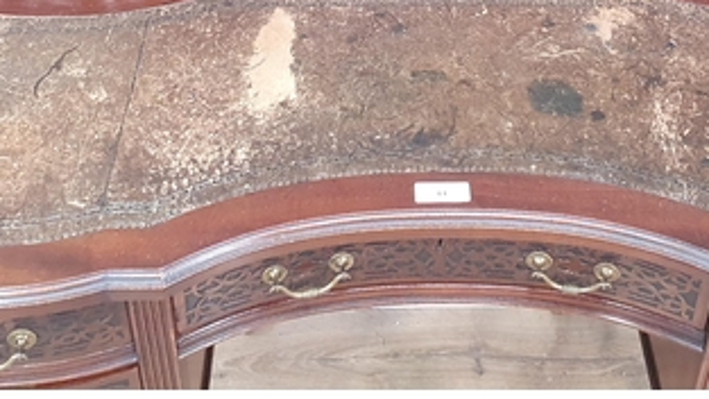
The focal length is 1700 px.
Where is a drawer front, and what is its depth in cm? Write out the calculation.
Position in the image: (447, 270)
Edges: (180, 298), (701, 279)
Size in the image = sqrt((701 - 180)**2 + (298 - 279)**2) = 521 px
Real size ~ 51.6 cm
Distance = focal length * real size / size in the image = 1700 * 51.6 / 521 = 168.4 cm
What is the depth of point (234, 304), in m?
1.671
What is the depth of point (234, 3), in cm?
183.8
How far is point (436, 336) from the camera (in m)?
2.097
